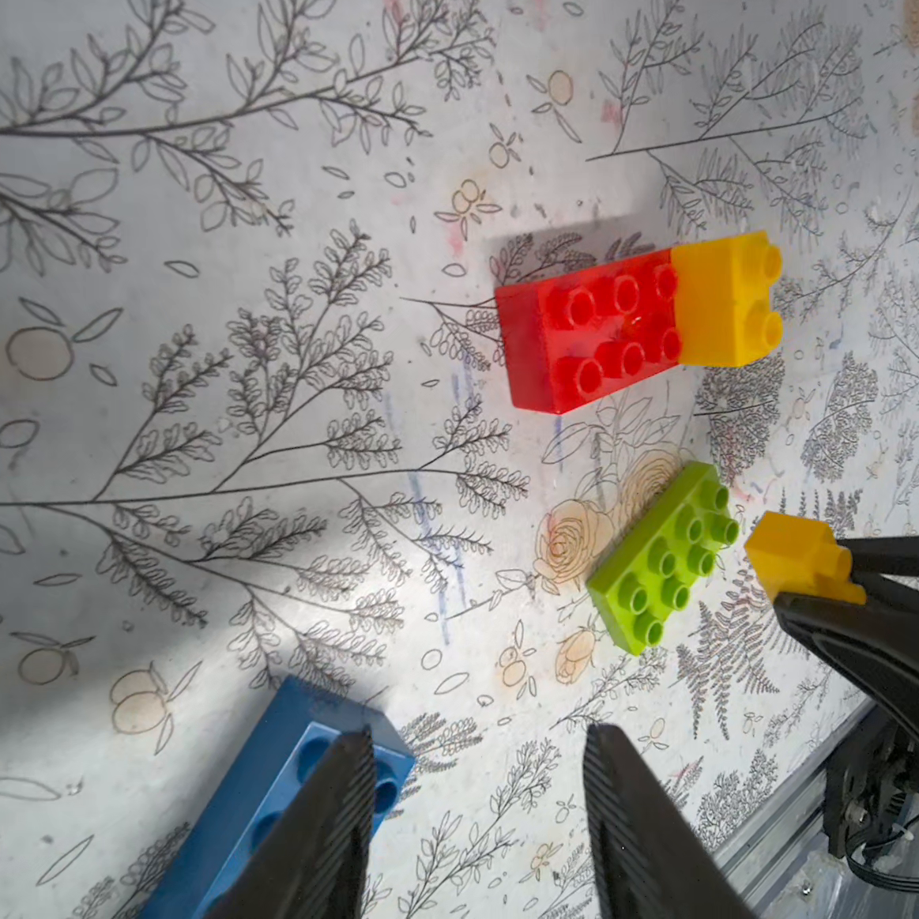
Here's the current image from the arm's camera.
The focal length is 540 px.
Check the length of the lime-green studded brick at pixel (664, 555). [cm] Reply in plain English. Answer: Tip to tip, the lime-green studded brick at pixel (664, 555) measures about 6.4 centimeters.
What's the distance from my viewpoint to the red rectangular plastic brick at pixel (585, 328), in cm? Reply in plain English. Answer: From the lens, the red rectangular plastic brick at pixel (585, 328) is about 13.8 centimeters away.
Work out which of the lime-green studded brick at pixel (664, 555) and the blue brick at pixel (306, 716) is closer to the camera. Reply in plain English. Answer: For the lime-green studded brick at pixel (664, 555) versus the blue brick at pixel (306, 716), closer to the camera is the blue brick.
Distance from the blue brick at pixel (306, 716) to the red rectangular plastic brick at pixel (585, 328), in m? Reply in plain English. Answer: The 3D distance between the red rectangular plastic brick at pixel (585, 328) and the blue brick at pixel (306, 716) comes to 0.108 meters.
